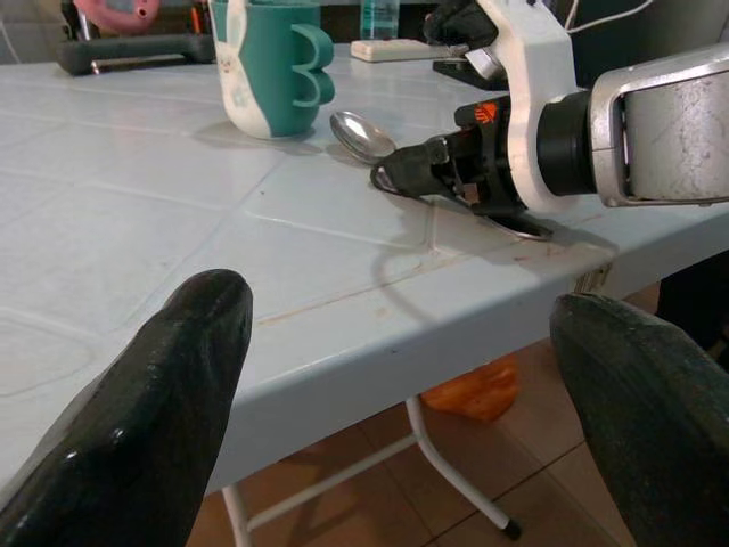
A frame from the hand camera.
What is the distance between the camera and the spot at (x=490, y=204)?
241 millimetres.
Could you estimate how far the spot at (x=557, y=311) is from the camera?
99 millimetres.
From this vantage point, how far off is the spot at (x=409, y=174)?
269 millimetres.
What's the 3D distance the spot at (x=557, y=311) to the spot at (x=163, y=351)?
78 millimetres.
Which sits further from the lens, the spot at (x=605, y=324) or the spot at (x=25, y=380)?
The spot at (x=25, y=380).
